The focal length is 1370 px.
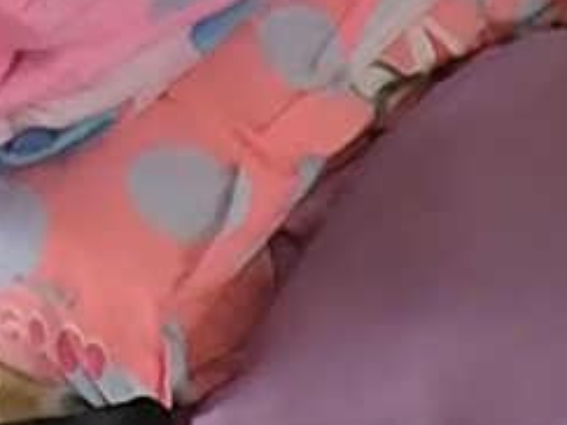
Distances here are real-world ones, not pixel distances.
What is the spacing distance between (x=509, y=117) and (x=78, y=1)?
264mm

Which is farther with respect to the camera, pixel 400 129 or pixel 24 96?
pixel 400 129

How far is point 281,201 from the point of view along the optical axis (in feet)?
2.350

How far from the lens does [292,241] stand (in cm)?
74.6

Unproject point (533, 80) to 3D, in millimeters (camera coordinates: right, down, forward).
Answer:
(142, -75, 784)

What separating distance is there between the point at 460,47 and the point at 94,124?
255 millimetres

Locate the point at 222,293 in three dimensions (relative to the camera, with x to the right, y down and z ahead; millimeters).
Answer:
(-31, 42, 706)

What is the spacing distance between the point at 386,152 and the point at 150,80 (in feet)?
0.474

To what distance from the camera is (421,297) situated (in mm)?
684

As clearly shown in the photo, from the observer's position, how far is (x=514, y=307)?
67.8 centimetres

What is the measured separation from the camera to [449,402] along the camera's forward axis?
2.115 ft

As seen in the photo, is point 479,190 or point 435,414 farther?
point 479,190

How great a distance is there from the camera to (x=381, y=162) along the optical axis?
0.754 metres

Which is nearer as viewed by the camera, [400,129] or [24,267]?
[24,267]

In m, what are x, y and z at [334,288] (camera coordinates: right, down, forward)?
(0.026, 0.038, 0.693)

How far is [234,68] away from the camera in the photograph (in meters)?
0.740

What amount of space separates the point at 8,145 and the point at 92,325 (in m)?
0.095

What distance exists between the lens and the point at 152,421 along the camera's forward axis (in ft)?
1.723

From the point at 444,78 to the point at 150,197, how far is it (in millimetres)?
215

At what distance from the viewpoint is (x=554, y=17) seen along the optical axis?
0.925 m

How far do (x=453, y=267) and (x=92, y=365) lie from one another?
189mm
